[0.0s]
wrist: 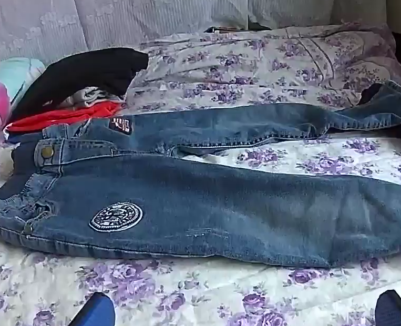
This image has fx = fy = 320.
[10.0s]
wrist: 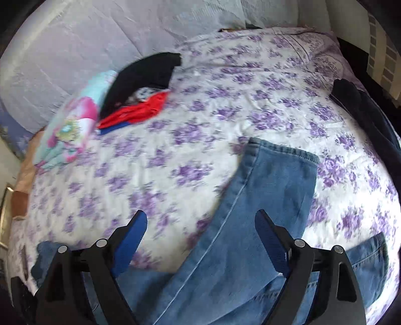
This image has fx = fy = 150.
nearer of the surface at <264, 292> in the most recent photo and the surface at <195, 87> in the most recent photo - The surface at <264, 292> in the most recent photo
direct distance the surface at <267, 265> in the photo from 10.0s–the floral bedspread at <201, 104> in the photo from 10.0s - 0.333 m
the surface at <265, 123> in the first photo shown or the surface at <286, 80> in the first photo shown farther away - The surface at <286, 80> in the first photo shown
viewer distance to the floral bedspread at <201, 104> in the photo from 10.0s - 0.333 m
